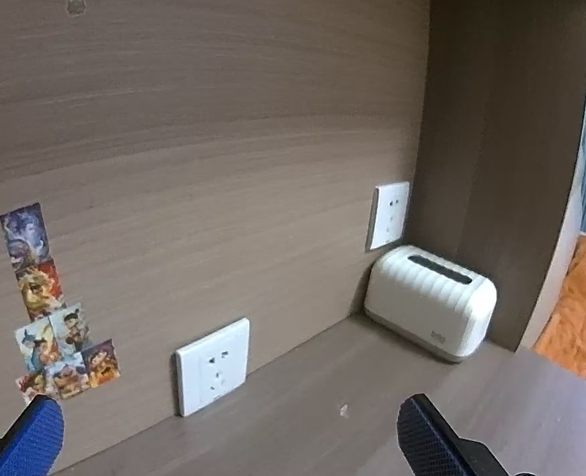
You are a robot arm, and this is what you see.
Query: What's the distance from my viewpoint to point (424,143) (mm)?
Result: Depth: 566 mm.
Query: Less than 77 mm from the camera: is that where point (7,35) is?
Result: no
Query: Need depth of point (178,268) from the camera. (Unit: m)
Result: About 0.320 m from the camera.
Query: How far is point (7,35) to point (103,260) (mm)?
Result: Roughly 166 mm.
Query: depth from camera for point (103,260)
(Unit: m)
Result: Maybe 0.266 m.
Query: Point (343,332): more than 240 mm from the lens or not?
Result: yes
